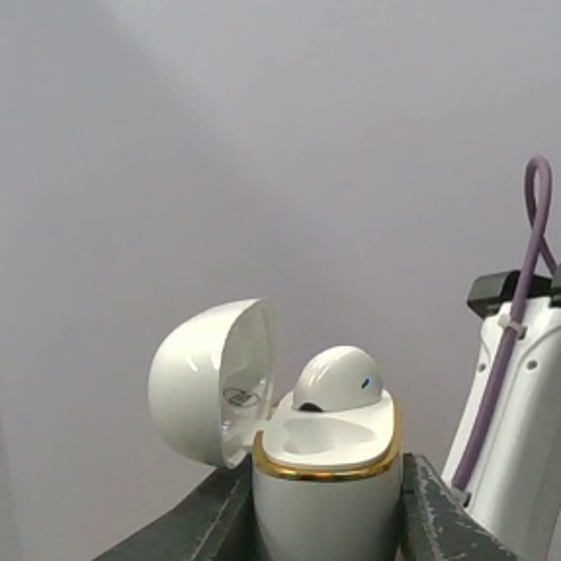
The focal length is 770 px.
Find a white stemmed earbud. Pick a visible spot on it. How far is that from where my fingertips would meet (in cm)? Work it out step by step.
Where the fingertips would meet: at (331, 478), depth ≈ 14.8 cm
White stemmed earbud: at (343, 380), depth ≈ 12.9 cm
Forward = object depth - fingertip depth = 12.9 - 14.8 = -1.9 cm
Right of the fingertips ≈ 0.3 cm
Down from the fingertips ≈ -2.0 cm
Straight-line distance = √(forward² + right² + down²) = √((-1.9)² + 0.3² + (-2.0)²) = 2.8 cm
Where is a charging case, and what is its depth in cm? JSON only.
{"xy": [325, 464], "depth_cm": 11.0}
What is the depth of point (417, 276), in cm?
81.9
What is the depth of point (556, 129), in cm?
76.6
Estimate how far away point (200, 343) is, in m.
0.11
